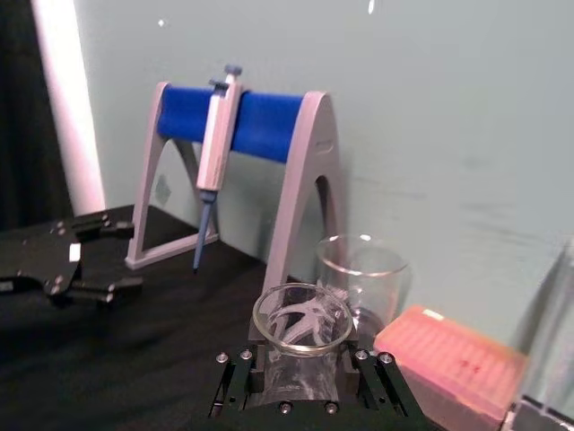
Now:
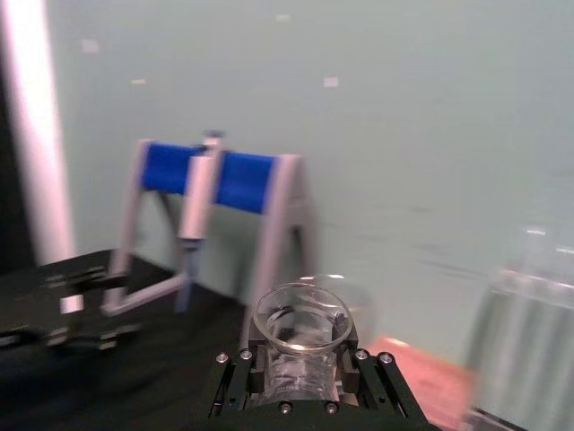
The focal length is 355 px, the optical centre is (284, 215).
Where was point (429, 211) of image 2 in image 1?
[484, 163]
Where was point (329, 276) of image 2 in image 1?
[358, 237]
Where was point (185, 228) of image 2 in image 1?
[200, 178]
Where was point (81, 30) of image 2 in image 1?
out of view
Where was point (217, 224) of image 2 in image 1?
[238, 175]
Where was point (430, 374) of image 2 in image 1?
[471, 354]
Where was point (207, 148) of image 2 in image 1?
[223, 86]
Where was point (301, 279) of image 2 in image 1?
[325, 241]
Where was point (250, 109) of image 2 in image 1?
[277, 46]
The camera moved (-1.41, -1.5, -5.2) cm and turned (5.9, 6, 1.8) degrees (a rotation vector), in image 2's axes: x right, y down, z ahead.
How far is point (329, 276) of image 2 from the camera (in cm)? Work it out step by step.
Match in image 1: (358, 237)
Lens distortion: small
With the camera's turn undone = (358, 237) rotated by (-5.9, -6, -1.8) degrees = (322, 272)
Disparity in x = 322 − 329 = -7 px, too small to triangulate
Depth by eye ≈ 48.4 cm
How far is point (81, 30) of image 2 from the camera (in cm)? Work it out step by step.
Match in image 1: out of view, so can't triangulate
Depth by eye ≈ 78.4 cm
